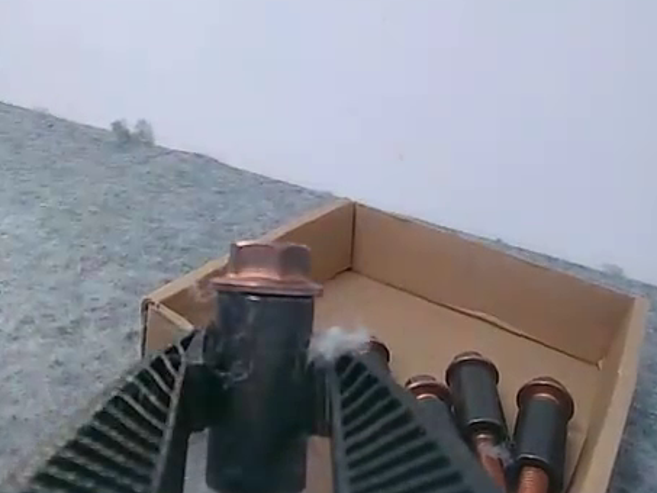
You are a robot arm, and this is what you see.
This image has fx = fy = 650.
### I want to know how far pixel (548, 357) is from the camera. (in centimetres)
Approx. 30.6 centimetres

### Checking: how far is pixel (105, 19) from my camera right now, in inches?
Approx. 19.3 inches

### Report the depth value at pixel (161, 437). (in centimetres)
Approx. 9.1 centimetres

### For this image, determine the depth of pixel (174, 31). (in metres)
Approx. 0.469 metres

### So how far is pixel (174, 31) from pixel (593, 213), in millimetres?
Approx. 314 millimetres

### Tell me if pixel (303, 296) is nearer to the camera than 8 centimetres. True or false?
False

